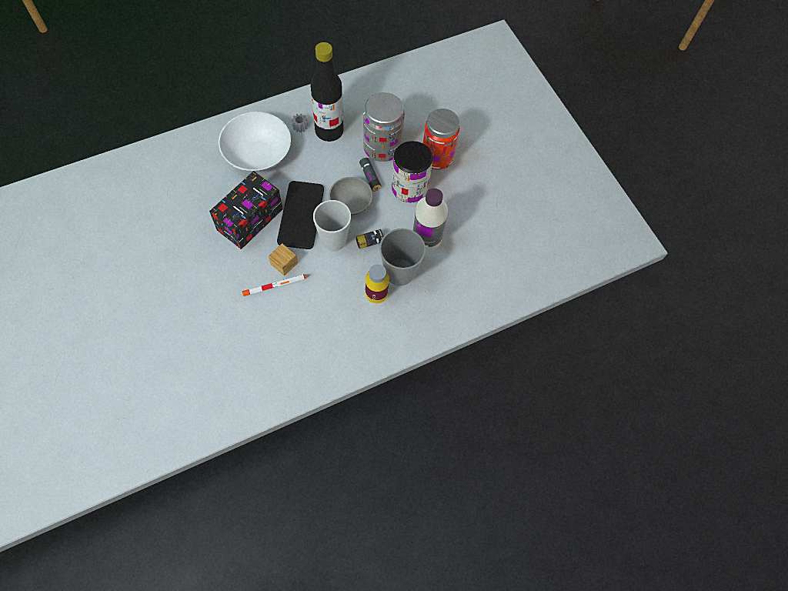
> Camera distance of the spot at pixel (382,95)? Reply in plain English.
4 feet, roughly.
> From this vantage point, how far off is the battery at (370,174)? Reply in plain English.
Close to 4 feet.
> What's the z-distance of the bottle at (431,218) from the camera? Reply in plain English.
It's 4 feet away.
